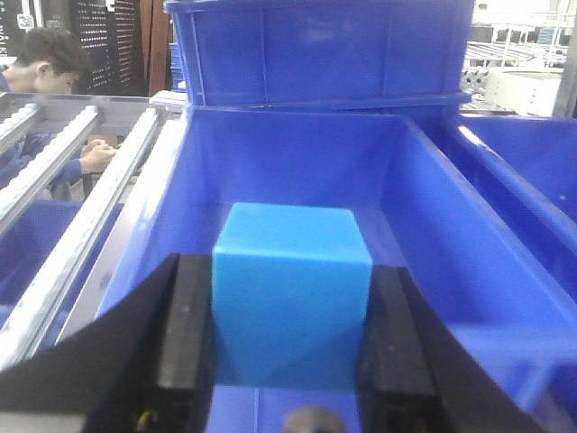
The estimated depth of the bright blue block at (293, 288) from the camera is 0.098 metres.
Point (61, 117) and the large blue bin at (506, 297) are 1.183 metres apart.
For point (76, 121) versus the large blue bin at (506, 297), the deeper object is point (76, 121).
